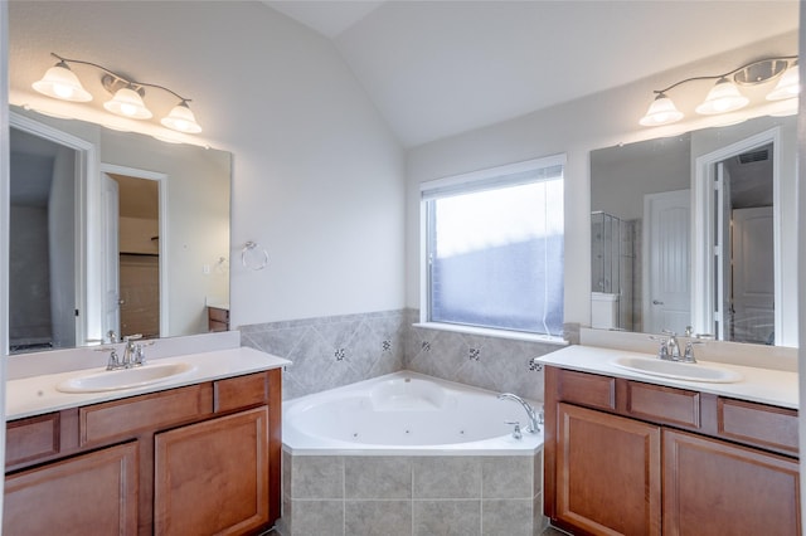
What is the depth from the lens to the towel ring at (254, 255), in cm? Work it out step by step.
Edges: (253, 240), (253, 270)
Actual size parallel to the image plane ≈ 19.2 cm
Size in pixels = 270 − 240 = 30 px
Focal length ≈ 390 px
Depth = focal length × actual size ÷ size in pixels = 390 × 19.2 ÷ 30 = 249.6 cm
